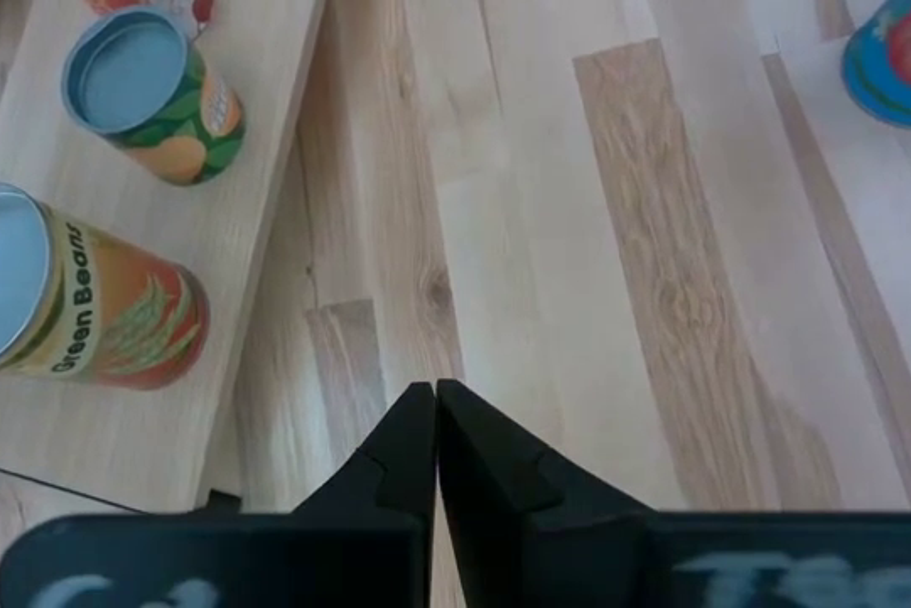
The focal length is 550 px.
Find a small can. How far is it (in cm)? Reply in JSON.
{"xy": [32, 298], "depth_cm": 17.9}
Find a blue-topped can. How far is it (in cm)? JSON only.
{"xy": [879, 51], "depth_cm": 25.2}
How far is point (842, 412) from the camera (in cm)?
24.3
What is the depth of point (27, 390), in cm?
28.7
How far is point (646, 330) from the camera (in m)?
0.268
